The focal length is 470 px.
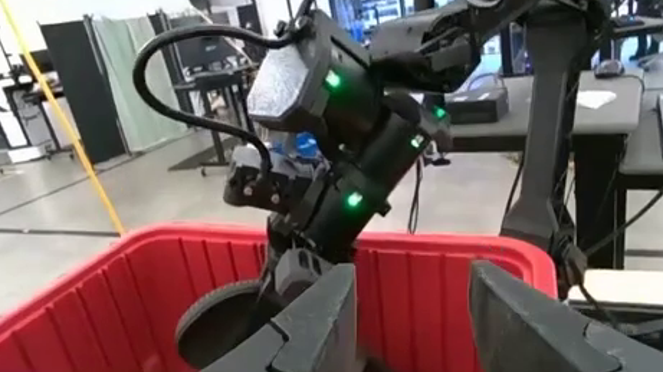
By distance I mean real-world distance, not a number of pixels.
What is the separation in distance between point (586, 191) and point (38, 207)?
4.797 metres

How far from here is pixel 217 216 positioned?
3523 mm

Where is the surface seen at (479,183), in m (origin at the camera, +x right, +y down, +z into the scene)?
(1.118, -0.021, 3.430)

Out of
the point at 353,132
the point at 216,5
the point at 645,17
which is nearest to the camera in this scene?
the point at 353,132

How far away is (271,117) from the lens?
286 millimetres

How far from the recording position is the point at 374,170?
1.070 ft

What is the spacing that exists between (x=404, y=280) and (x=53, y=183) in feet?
18.506

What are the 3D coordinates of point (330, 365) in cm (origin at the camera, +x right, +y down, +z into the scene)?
(0.0, 3.0, 7.7)

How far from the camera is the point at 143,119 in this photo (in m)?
5.739

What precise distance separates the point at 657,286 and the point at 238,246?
0.559 m

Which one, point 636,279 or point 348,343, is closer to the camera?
point 348,343

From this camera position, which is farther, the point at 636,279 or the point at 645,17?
the point at 645,17

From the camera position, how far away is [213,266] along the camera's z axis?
512 mm

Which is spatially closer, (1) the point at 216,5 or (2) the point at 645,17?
(2) the point at 645,17

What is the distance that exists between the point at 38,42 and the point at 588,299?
633.8 cm

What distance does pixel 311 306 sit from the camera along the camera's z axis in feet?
0.267

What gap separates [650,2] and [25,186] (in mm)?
6278

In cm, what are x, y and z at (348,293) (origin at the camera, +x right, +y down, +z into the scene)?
(0.3, 2.1, 9.0)

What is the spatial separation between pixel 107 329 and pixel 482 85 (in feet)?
3.074

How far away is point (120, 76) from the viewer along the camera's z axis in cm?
554.1

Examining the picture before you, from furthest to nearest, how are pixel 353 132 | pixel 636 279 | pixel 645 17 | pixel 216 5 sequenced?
pixel 216 5
pixel 645 17
pixel 636 279
pixel 353 132

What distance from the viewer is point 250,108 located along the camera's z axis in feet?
0.998

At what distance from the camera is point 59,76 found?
5.225m
